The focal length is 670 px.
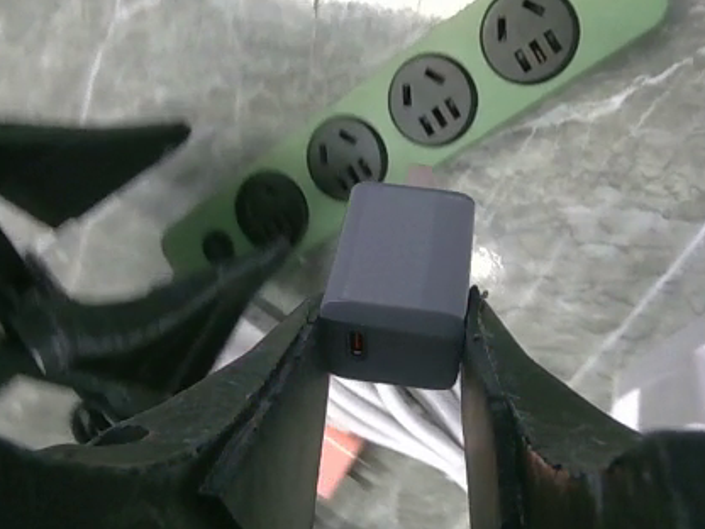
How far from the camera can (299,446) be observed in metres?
0.071

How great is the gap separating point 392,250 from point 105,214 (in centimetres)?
28.6

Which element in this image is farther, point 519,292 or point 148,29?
point 148,29

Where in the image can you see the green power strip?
(422, 107)

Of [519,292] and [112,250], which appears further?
[112,250]

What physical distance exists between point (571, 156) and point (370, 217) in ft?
0.526

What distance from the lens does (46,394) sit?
0.440 meters

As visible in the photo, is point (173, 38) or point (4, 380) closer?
point (4, 380)

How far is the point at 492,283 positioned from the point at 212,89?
0.546 ft

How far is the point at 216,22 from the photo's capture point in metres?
0.322

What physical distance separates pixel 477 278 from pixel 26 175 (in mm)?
195

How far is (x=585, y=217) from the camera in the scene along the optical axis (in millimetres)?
274

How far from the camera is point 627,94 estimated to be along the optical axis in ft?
0.834

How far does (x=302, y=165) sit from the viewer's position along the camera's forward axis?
291 mm

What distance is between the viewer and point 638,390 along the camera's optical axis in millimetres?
253

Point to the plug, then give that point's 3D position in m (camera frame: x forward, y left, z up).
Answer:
(399,277), at (0.131, -0.009, -0.002)

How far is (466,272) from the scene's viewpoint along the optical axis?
0.133 m

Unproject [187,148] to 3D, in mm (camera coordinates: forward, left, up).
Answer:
(348, 84, 60)

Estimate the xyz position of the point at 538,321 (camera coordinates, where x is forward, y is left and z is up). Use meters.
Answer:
(0.295, -0.084, -0.025)
